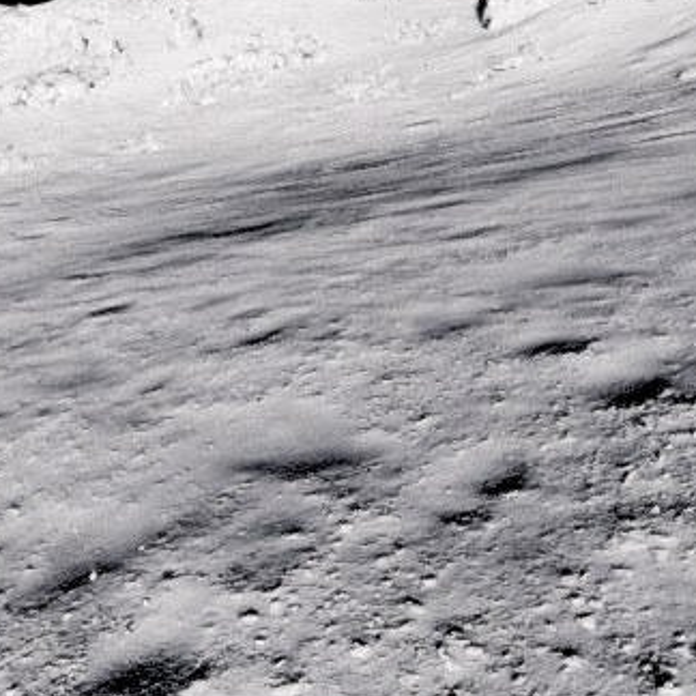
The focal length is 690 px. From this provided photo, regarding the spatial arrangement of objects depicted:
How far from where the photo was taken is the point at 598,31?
37825 mm

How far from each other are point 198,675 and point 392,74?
4271cm

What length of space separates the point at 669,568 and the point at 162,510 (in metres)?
3.12

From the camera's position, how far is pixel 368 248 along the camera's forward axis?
11244 mm

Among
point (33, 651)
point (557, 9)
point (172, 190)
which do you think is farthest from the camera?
point (557, 9)

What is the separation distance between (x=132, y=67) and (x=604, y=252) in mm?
49232

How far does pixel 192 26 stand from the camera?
50.2m

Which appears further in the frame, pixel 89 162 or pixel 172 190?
pixel 89 162

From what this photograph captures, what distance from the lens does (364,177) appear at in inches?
811

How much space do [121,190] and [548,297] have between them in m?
25.3

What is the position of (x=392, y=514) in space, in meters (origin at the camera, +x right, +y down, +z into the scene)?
(0.23, 0.98, 4.38)

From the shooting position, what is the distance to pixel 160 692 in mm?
3434

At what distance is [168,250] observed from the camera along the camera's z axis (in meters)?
14.7

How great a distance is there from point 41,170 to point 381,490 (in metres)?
37.3

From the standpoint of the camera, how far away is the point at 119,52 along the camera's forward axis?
5030 cm

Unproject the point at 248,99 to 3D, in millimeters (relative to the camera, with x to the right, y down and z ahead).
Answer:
(-6553, -16076, 42445)

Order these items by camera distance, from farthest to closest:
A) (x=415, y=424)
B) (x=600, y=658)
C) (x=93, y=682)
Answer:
(x=415, y=424)
(x=93, y=682)
(x=600, y=658)

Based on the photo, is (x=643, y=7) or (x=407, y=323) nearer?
(x=407, y=323)

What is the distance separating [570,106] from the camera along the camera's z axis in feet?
91.3

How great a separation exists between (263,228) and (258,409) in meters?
9.38

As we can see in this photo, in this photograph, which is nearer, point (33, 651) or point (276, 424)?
point (33, 651)

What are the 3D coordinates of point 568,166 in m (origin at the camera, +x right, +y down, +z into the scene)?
(4.74, -4.09, 15.74)

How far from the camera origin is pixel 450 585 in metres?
3.73
